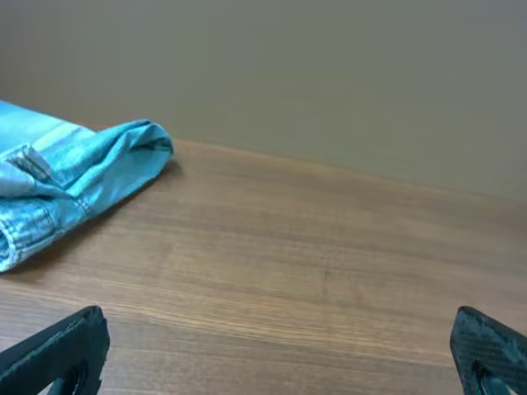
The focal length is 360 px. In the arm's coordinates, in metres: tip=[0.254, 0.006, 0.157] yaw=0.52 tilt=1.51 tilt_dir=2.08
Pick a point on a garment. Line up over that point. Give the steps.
Garment: at (32, 173)
Going straight down, the gripper lands: below the image
Error right in the image ≈ -0.204 m
Error up in the image ≈ 0.214 m
Image right, in the arm's axes = (cos(yaw), sin(yaw)) = (cos(0.52), sin(0.52)) = (0.868, 0.497)
Image up, in the arm's axes = (-sin(yaw), cos(yaw)) = (-0.497, 0.868)
Move = error right × image right + error up × image up = -0.204 × (0.868, 0.497) + 0.214 × (-0.497, 0.868) = (-0.283, 0.084) m
Target = tip + move = (0.254, 0.006) + (-0.283, 0.084) = (-0.029, 0.090) m
Length of the move = √((-0.283)² + 0.084²) = 0.295 m
Lined up before moving (within 0.02 m)? 0.295 ≥ 0.02, so no
